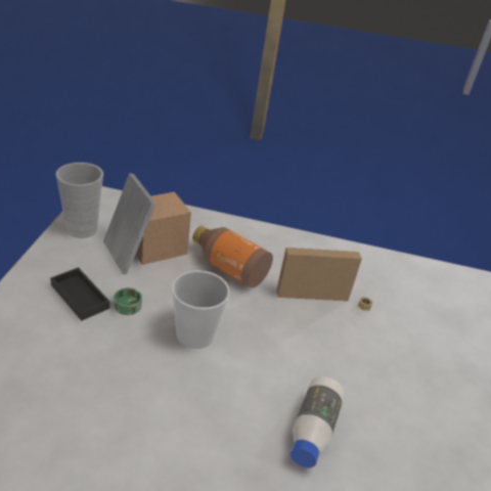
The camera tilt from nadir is 54°.
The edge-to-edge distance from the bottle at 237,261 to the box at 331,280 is 27 millimetres.
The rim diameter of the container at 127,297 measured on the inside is 36 millimetres.
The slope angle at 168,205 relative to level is 0°.
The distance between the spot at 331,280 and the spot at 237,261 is 145 millimetres.
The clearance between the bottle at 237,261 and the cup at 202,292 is 88 millimetres.
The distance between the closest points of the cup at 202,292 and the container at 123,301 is 61 millimetres.
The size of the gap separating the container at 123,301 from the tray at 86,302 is 5 millimetres.
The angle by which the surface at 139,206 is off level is 70°.
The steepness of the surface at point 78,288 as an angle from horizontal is 0°.
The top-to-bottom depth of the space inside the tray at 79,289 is 11 millimetres.
